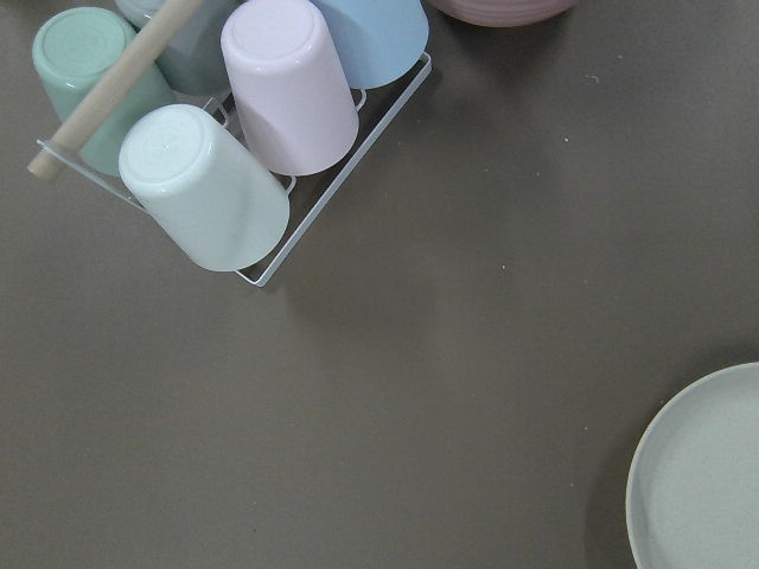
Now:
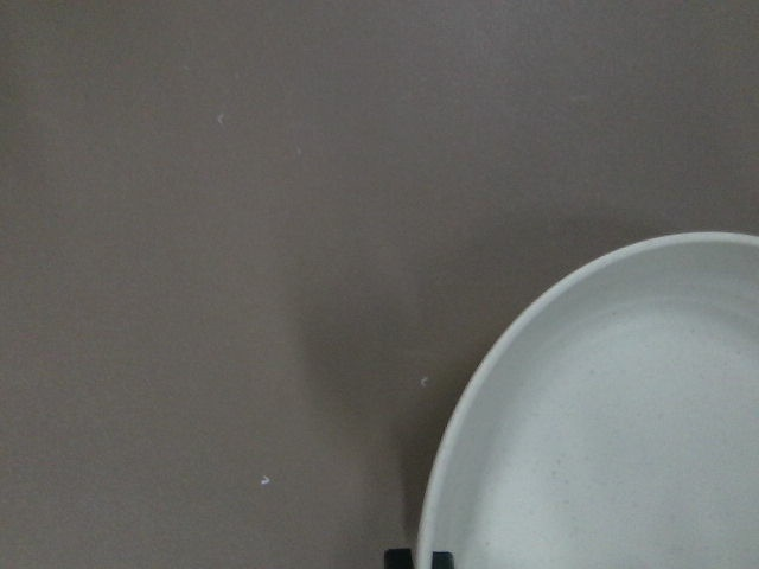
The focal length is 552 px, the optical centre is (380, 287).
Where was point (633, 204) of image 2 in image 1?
out of view
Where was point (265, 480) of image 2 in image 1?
[584, 428]
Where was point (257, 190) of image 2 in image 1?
[595, 308]
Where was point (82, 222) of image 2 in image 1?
[526, 312]
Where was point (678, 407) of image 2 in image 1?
out of view
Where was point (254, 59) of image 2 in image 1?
[600, 255]
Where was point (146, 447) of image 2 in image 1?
[538, 403]
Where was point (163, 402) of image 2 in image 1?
[547, 387]
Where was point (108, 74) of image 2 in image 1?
[542, 257]
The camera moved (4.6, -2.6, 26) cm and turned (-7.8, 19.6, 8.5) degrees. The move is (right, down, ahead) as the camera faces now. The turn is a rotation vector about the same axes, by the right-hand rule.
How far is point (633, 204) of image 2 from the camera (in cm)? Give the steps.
In image 1: out of view, so can't triangulate
Depth ≈ 19.2 cm
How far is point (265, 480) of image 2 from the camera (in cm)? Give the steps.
In image 1: (584, 428)
Lens distortion: small
Corrected for the turn = (584, 428) rotated by (7.8, -19.6, -8.5) degrees = (396, 328)
Parallax in y = 328 - 480 = -152 px
Pixels from centre = 328 - 287 = 41 px
Depth = (focal length * move down - pixels from centre * move ahead) / parallax = (552 * (-2.6) - 41 * 26) / (-152) = (-1435.2 - 1066) / (-152) = -2501.2 / (-152) = 16.5 cm
